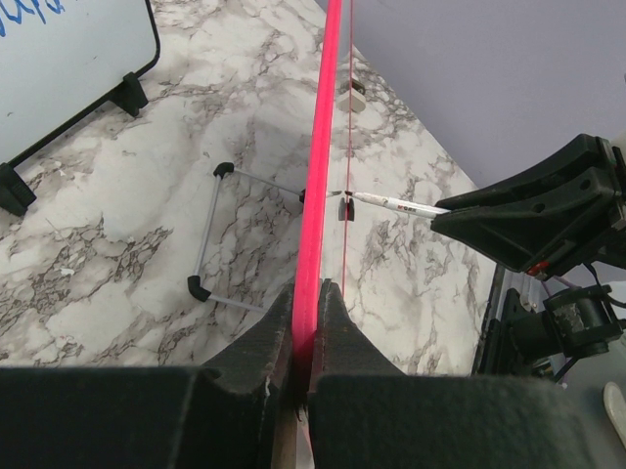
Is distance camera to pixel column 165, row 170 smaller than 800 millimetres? Yes
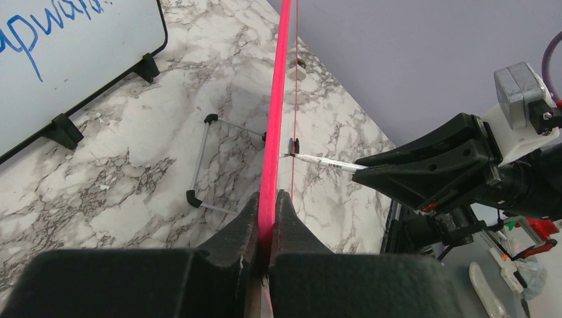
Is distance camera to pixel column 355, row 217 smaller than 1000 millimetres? Yes
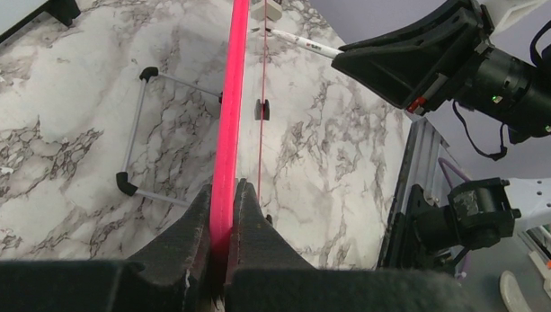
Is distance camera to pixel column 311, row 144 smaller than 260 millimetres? No
